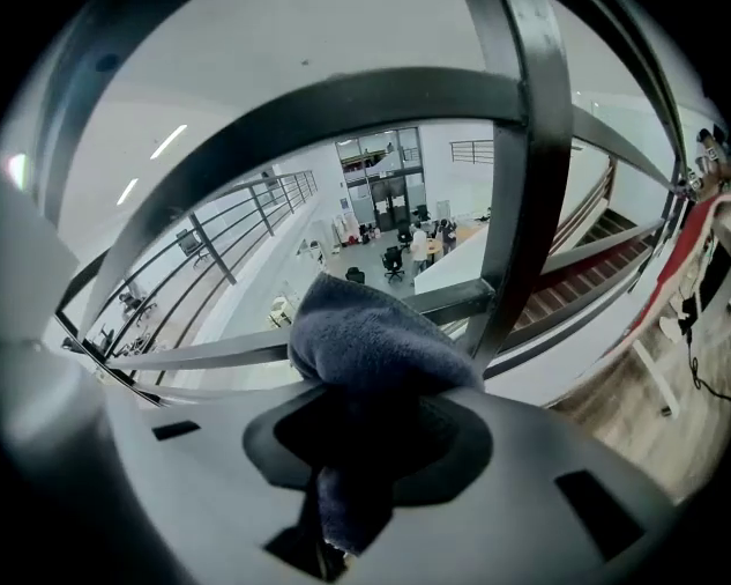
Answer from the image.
Operator: I'm trying to figure out if the spot at pixel (232, 306) or the spot at pixel (431, 252) is closer to the camera. Which?
Robot: The spot at pixel (232, 306).
Operator: closer one? the spot at pixel (489, 146) / the spot at pixel (280, 142)
Robot: The spot at pixel (280, 142).
Operator: So how far away from us is the dark blue cloth @ (366, 341) in this picture?
Robot: 0.09 metres.
